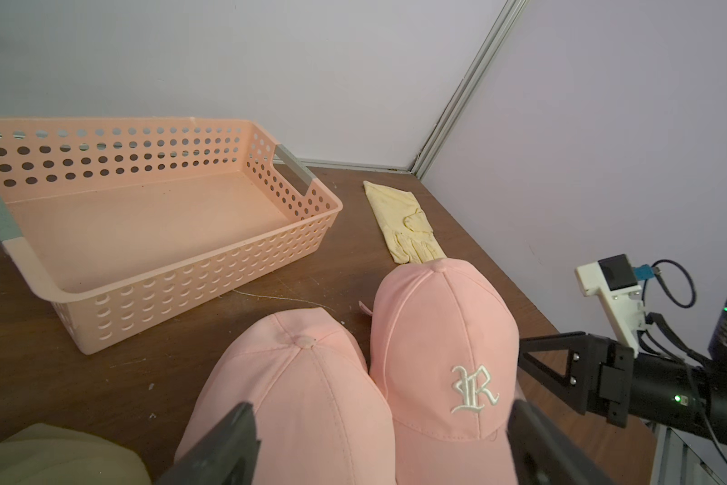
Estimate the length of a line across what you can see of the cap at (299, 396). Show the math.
Physical span ≈ 13.0 cm
Endpoints: (198, 396), (382, 396)
Apparent span = 382 - 198 = 184 px
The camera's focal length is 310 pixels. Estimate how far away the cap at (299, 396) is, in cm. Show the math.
Distance from the camera = focal length × physical span / apparent span = 310 × 13.0 / 184 = 21.9 cm
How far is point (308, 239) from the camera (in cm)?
40.3
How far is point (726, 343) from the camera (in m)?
0.246
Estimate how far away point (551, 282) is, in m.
0.659
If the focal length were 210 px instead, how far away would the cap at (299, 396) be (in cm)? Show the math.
Distance from the camera = focal length × physical span / apparent span = 210 × 13.0 / 184 = 14.8 cm
